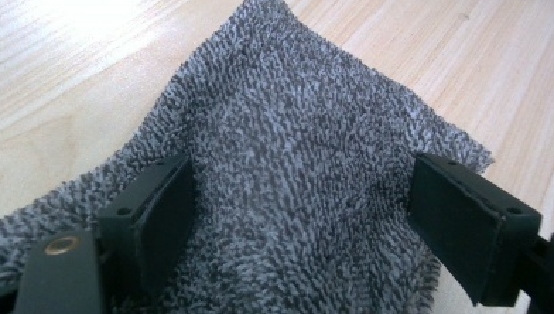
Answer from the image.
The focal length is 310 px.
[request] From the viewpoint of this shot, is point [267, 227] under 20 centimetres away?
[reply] Yes
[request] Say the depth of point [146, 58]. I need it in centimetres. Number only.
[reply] 13.5
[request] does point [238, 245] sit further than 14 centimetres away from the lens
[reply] No
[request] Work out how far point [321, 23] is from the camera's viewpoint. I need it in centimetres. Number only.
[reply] 15.5
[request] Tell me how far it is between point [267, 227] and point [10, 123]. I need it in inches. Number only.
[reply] 4.3
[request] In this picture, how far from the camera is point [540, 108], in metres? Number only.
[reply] 0.145
